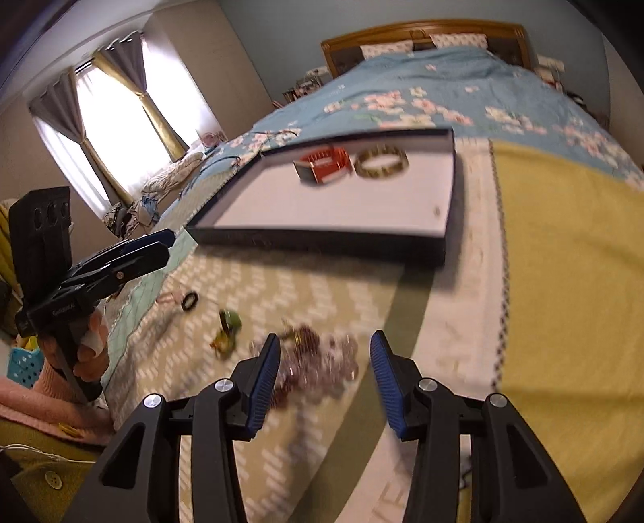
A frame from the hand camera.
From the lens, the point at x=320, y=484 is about 9.6cm away.
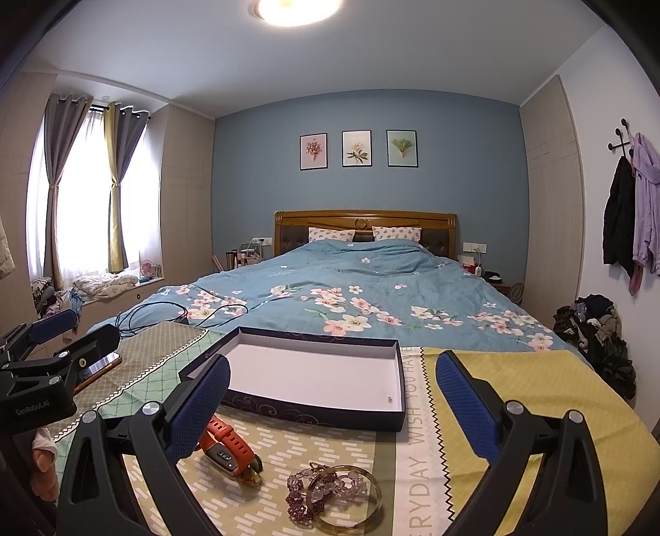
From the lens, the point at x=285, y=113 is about 230.8cm away.
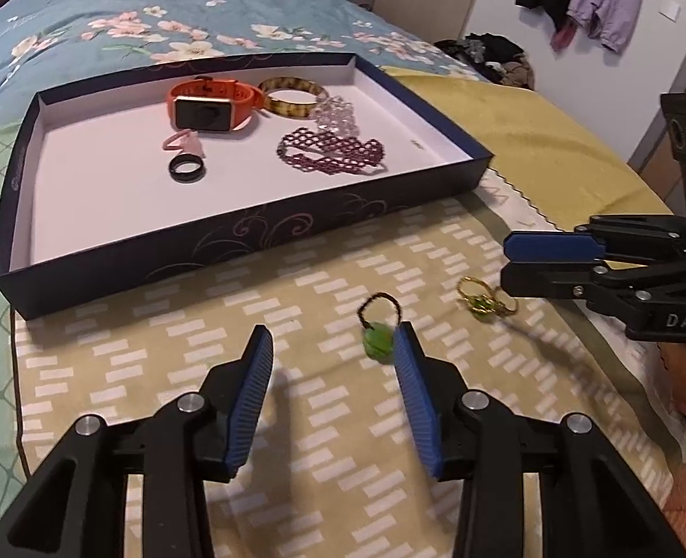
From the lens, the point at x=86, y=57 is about 34.9cm away.
